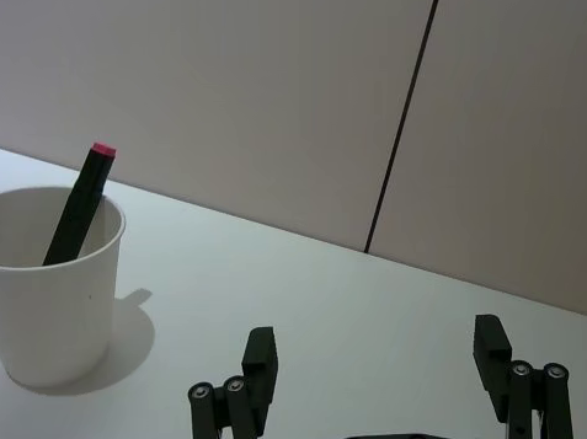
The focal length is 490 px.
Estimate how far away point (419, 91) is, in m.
0.429
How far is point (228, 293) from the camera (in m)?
0.430
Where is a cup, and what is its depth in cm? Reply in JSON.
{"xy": [48, 315], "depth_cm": 27.9}
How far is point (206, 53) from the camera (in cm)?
44.8
